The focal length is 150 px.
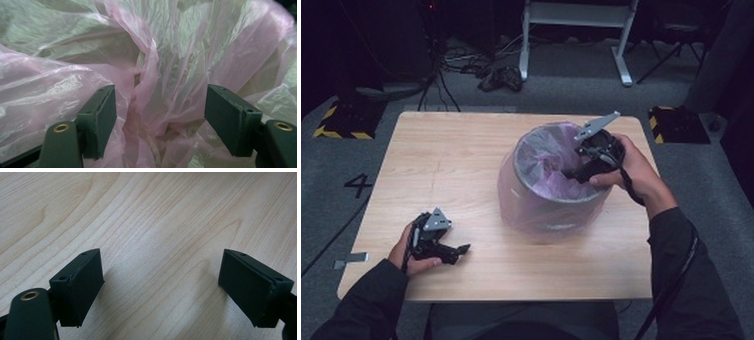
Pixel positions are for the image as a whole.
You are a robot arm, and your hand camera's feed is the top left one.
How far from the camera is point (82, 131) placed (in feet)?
0.218

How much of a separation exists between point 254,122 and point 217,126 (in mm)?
22

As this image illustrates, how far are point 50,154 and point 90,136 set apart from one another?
0.066 ft

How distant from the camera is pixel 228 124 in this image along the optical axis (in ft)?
0.250

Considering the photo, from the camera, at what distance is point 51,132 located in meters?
0.059

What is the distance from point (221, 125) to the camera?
0.083 metres

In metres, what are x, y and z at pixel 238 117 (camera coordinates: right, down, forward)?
(0.041, 0.015, 0.069)

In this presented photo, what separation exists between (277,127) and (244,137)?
1.3 centimetres

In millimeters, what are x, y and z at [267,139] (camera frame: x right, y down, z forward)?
(46, 21, 57)

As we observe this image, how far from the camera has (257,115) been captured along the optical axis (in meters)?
0.065

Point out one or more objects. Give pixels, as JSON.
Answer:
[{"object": "pink liner", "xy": [150, 70]}]

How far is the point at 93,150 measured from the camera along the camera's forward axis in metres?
0.069

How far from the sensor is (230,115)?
0.076 meters

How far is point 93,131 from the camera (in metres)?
0.067
